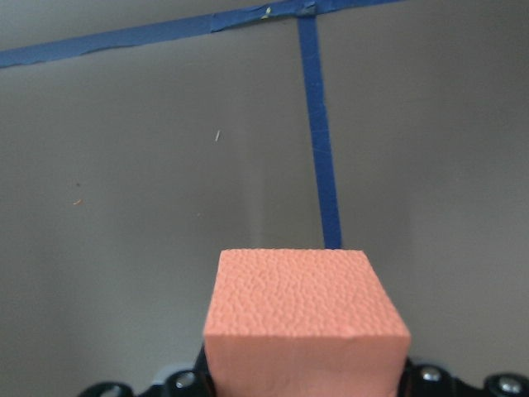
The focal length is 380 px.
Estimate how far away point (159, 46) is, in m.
0.205
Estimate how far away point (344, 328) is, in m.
0.105
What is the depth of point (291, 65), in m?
0.203
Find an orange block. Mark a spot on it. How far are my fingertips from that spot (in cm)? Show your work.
Where the fingertips would meet: at (294, 338), depth: about 16.0 cm
Orange block: at (303, 322), depth: about 10.4 cm
Ahead = object depth - fingertip depth = 10.4 - 16.0 = -5.6 cm
Right of the fingertips: about -0.2 cm
Down from the fingertips: about -2.4 cm
Distance = sqrt(ahead^2 + right^2 + down^2) = sqrt((-5.6)^2 + (-0.2)^2 + (-2.4)^2) = 6.1 cm
